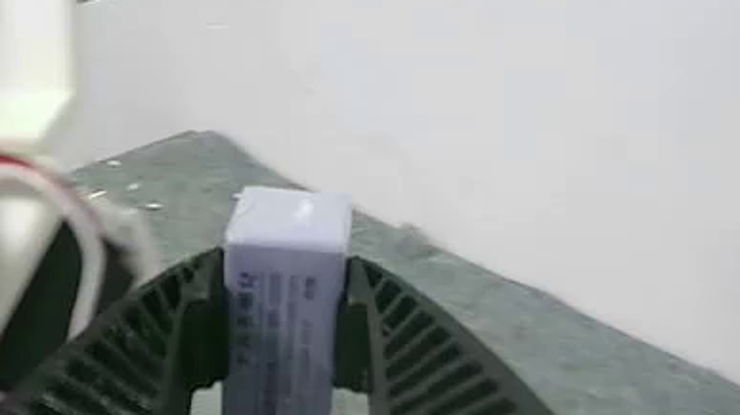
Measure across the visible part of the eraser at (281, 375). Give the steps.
Actual size ≈ 1.4 cm
Edge pixels: (231, 371), (332, 380)
Size in the image = sqrt((332 - 231)^2 + (380 - 371)^2) = 101 px
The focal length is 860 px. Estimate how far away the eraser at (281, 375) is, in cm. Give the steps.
Distance = focal length * actual size / size in the image = 860 * 1.4 / 101 = 11.9 cm
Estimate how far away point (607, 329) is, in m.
0.550
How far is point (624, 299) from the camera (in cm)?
55.4
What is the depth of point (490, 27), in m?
0.559
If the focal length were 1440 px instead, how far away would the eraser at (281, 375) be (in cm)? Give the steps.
Distance = focal length * actual size / size in the image = 1440 * 1.4 / 101 = 20.0 cm
